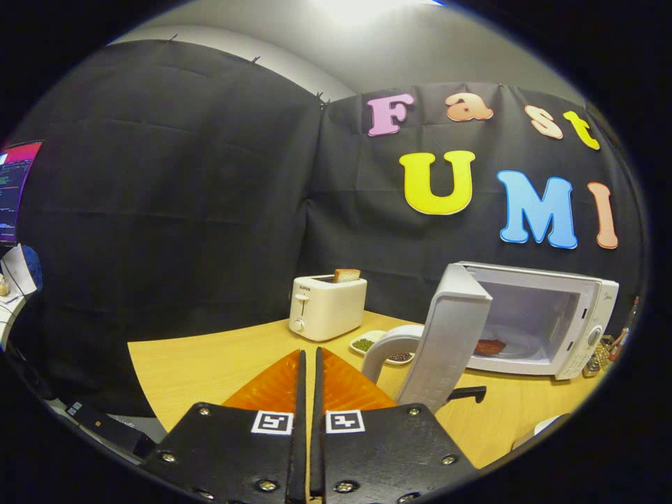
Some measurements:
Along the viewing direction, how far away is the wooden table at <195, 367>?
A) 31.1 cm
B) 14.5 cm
A
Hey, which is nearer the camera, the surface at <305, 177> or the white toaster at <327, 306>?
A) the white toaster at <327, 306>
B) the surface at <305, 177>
A
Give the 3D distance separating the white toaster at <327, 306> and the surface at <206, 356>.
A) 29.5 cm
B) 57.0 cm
A
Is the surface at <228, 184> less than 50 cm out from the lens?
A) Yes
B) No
B
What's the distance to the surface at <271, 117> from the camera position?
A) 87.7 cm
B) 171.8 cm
A
